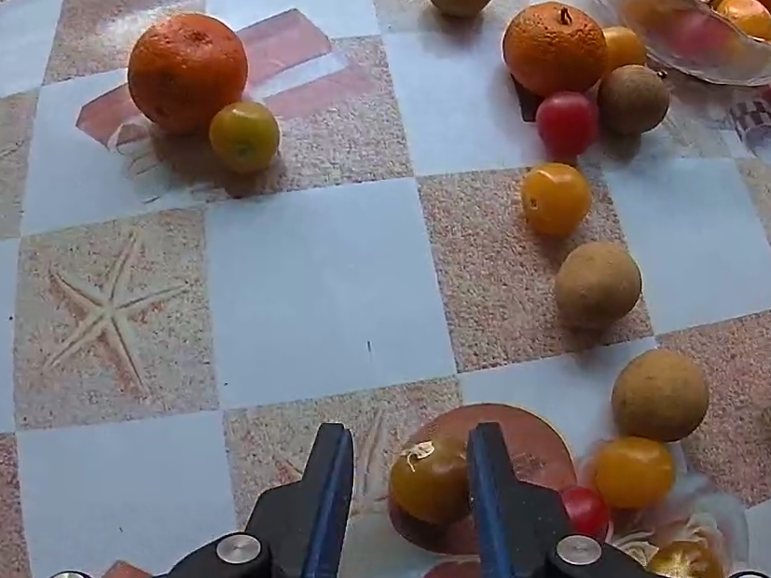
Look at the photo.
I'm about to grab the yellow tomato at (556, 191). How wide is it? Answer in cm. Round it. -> I'd say 2 cm.
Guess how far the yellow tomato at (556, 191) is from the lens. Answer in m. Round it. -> Around 0.16 m.
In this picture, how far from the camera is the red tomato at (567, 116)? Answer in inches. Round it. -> Depth: 7 in.
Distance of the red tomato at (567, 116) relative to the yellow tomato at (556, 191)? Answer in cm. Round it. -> ~3 cm
